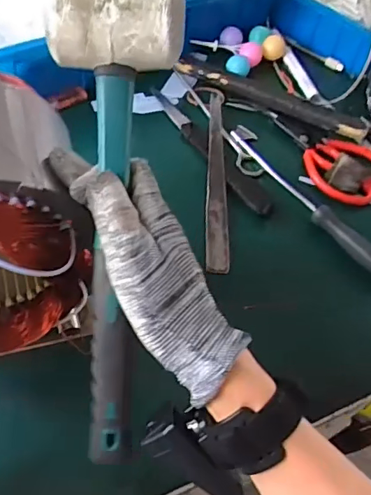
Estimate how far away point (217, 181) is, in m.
0.54
